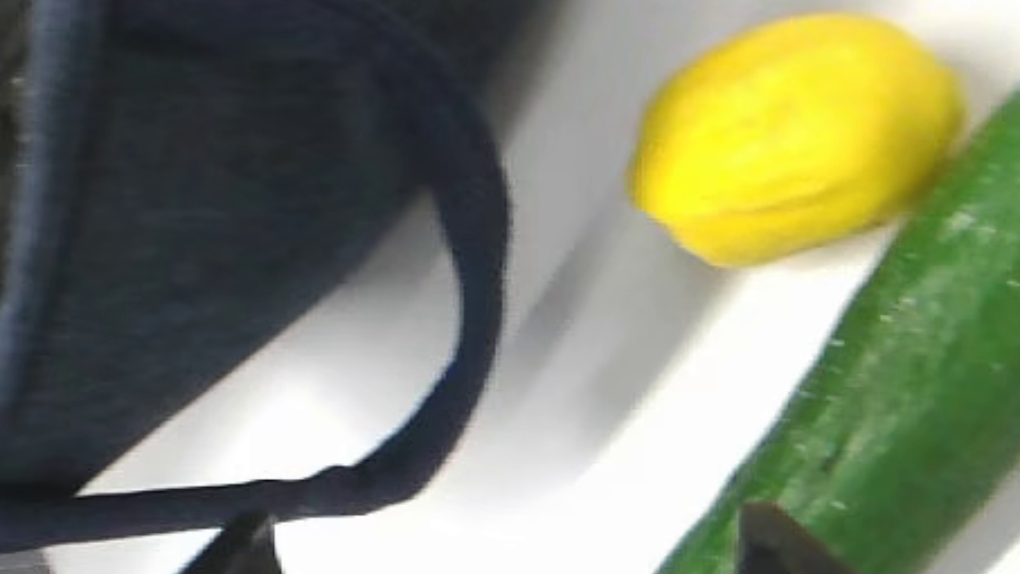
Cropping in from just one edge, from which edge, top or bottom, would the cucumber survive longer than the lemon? top
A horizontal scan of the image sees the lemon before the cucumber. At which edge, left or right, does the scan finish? right
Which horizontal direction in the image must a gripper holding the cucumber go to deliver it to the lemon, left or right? left
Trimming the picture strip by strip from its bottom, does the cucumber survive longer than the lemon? no
